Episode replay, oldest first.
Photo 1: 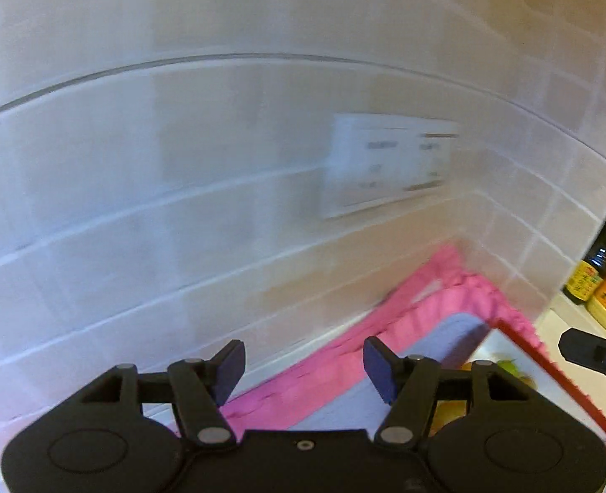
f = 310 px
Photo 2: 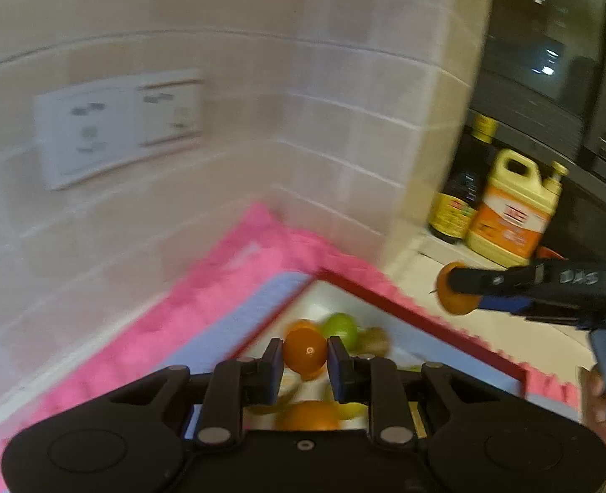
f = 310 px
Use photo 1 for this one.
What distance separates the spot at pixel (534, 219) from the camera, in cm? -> The z-distance from the camera to the spot at pixel (534, 219) is 35.6cm.
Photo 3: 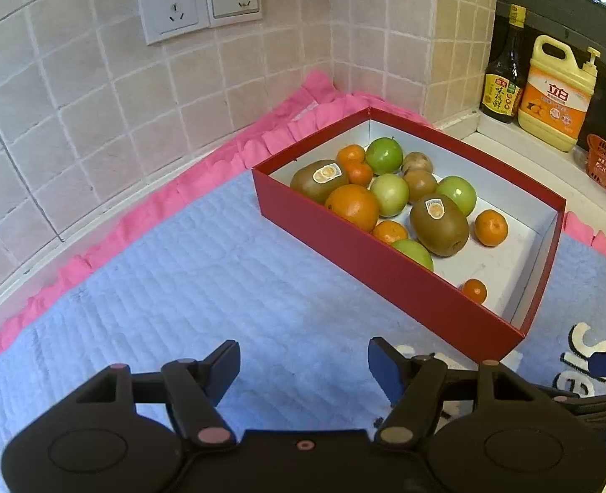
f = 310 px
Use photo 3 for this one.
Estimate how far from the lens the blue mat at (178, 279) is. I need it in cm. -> From where the picture was taken, the blue mat at (178, 279) is about 30.6cm away.
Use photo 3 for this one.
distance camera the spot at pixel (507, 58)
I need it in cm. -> Judging by eye, the spot at pixel (507, 58) is 44.2cm from the camera.
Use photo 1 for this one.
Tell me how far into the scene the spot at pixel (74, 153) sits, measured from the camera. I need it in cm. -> The range from the camera to the spot at pixel (74, 153) is 11.7cm.
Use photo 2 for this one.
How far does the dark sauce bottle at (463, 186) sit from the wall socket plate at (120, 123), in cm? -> The wall socket plate at (120, 123) and the dark sauce bottle at (463, 186) are 56.2cm apart.
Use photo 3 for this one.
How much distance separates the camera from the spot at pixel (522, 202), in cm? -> The spot at pixel (522, 202) sits 32.1cm from the camera.
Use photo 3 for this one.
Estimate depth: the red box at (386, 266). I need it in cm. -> Along the camera's viewing axis, the red box at (386, 266) is 25.1cm out.
